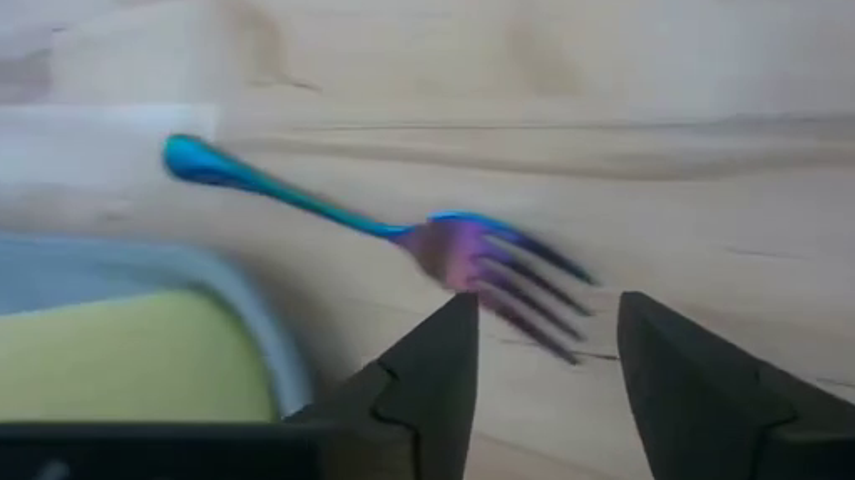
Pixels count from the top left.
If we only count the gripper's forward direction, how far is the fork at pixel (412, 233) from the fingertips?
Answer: about 6.2 centimetres
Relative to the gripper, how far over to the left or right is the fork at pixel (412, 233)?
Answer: left: 3.7 centimetres
